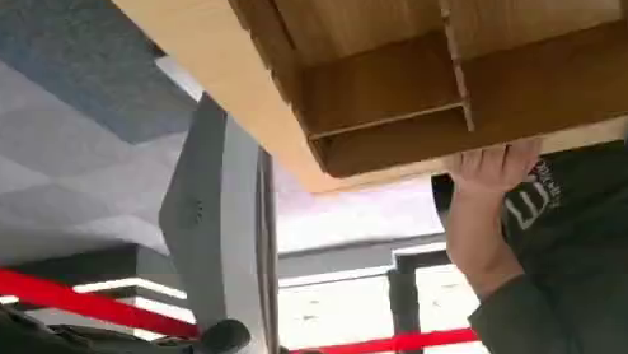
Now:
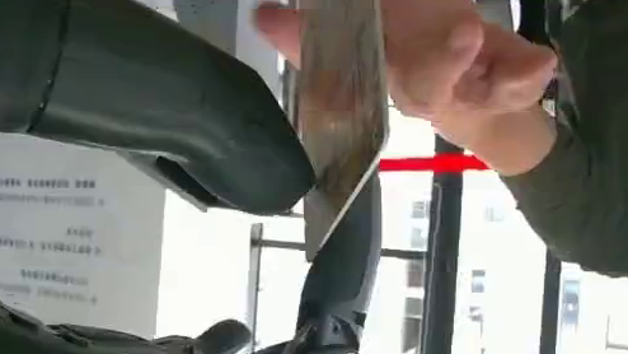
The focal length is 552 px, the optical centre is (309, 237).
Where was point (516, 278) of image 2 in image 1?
out of view
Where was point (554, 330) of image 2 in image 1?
out of view
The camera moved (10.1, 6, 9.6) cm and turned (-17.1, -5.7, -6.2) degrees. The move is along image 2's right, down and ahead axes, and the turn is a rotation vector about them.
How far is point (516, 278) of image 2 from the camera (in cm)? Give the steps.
Match in image 1: out of view, so can't triangulate
Depth: about 313.6 cm
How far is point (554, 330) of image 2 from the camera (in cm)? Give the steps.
Match in image 1: out of view, so can't triangulate
Depth: about 299.9 cm
